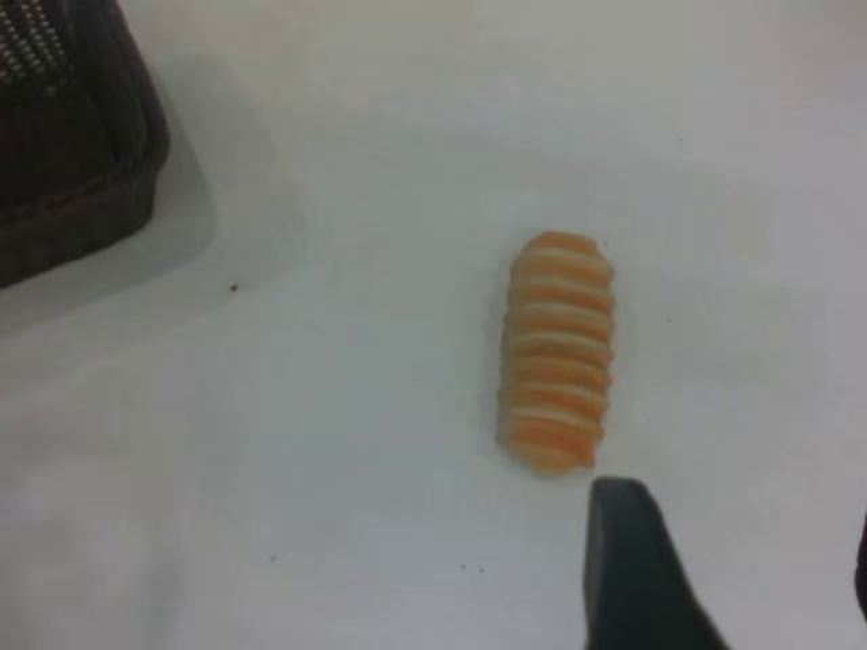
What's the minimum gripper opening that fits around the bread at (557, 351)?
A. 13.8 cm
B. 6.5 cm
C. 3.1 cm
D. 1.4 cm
B
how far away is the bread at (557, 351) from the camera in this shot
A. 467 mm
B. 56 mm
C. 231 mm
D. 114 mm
A
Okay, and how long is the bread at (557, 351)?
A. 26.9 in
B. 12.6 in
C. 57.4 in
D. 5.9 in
D
